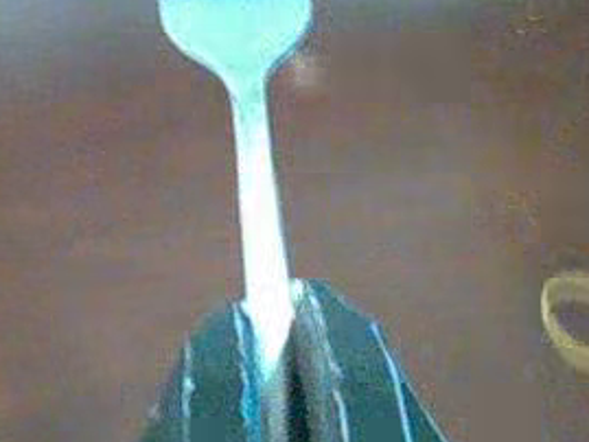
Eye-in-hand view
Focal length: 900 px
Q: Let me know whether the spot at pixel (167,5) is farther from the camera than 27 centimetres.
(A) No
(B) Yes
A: (A)
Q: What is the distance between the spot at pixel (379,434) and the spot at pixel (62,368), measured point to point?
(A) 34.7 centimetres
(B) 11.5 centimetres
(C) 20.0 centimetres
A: (C)
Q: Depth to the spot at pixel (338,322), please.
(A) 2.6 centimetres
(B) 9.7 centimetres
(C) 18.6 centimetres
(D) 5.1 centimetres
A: (B)
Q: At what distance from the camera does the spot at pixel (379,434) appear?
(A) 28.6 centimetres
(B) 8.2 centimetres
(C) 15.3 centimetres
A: (B)
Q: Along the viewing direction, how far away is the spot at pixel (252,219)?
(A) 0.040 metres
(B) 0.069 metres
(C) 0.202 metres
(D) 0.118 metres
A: (D)
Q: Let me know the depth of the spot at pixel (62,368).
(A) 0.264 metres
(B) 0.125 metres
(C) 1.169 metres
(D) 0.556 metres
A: (A)
